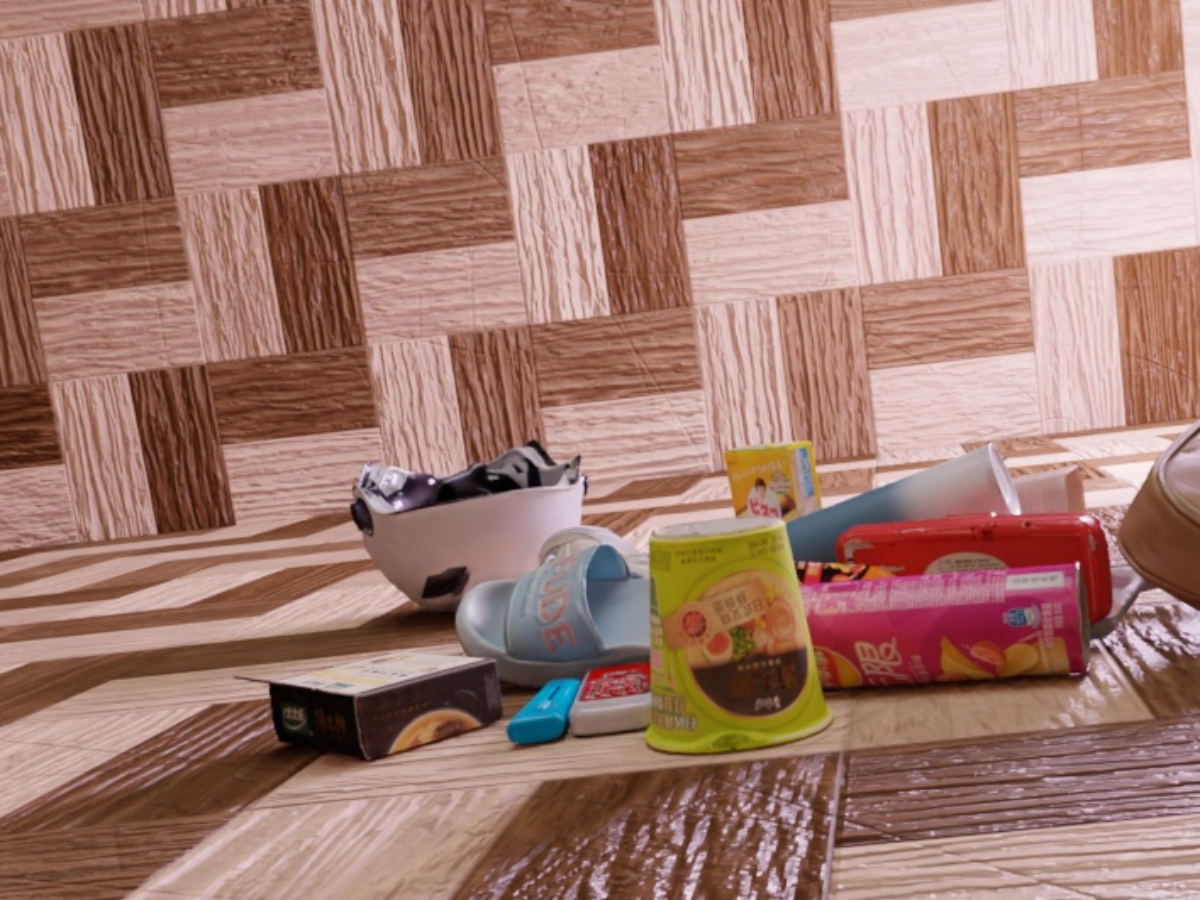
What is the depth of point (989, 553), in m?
1.043
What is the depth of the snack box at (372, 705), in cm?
100.0
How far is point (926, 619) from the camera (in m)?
0.938
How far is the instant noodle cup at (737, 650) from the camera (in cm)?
90.3
